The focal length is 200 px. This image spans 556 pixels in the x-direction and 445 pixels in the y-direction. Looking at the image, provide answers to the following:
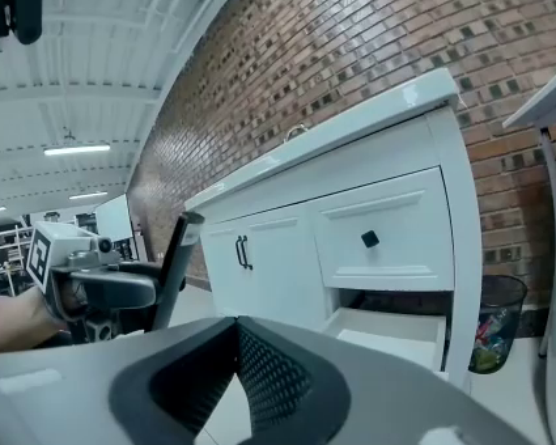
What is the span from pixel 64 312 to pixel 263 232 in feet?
1.745

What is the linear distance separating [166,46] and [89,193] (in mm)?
4060

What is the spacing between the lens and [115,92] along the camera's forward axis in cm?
190.6

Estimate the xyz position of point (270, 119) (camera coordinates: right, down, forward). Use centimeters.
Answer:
(-3.0, -61.6, 111.6)

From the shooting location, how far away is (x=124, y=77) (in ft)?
6.039

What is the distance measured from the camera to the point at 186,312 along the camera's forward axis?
1.748m

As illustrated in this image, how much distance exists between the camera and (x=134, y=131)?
2912 millimetres

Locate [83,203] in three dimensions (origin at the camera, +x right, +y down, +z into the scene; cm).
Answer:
(-484.6, -48.7, 348.3)

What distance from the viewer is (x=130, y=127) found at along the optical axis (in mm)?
2759

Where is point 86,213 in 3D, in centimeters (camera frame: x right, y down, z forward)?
(-481.3, -21.6, 359.6)

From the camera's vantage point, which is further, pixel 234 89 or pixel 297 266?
pixel 234 89

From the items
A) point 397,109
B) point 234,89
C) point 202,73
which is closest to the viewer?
point 397,109

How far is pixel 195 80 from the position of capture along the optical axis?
1629 millimetres

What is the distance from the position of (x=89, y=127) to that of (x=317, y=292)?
13.837ft

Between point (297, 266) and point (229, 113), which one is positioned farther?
point (229, 113)

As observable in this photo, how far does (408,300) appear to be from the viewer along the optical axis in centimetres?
73.6

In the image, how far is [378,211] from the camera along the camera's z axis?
0.391 meters

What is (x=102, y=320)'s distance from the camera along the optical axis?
15.0cm

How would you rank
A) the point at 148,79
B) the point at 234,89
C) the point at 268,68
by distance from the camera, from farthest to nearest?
the point at 148,79, the point at 234,89, the point at 268,68

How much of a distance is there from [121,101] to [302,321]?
3458 millimetres

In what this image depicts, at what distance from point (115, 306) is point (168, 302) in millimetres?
49

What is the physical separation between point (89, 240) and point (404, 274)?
522 millimetres

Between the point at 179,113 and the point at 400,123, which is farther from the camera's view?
the point at 179,113
